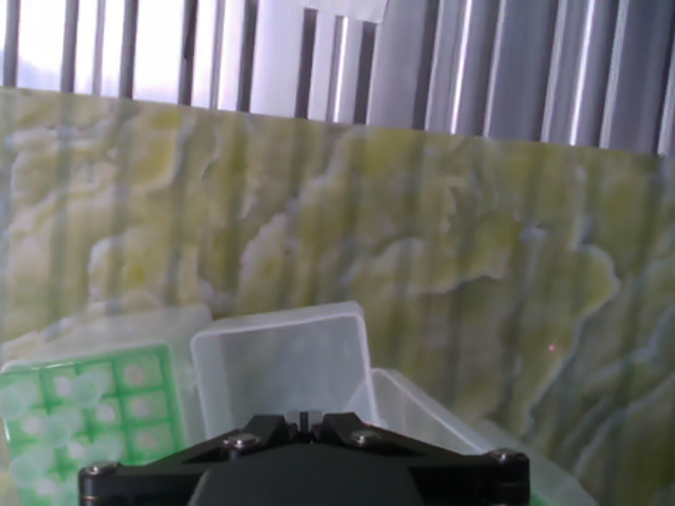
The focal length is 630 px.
From the viewpoint of this photo, the point at x=667, y=167 is 43.4cm away.
From the viewpoint of this photo, the point at x=117, y=262 is 43.7cm away.
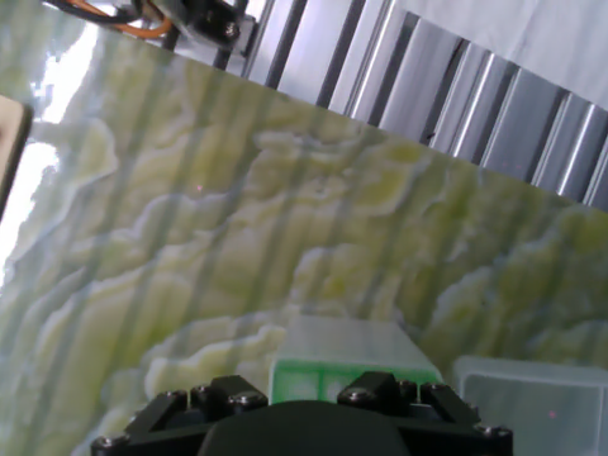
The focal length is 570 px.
From the viewpoint of this photo, the point at x=210, y=141 is 41.6cm away.
From the viewpoint of this photo, the point at x=150, y=304 is 42.2cm away.
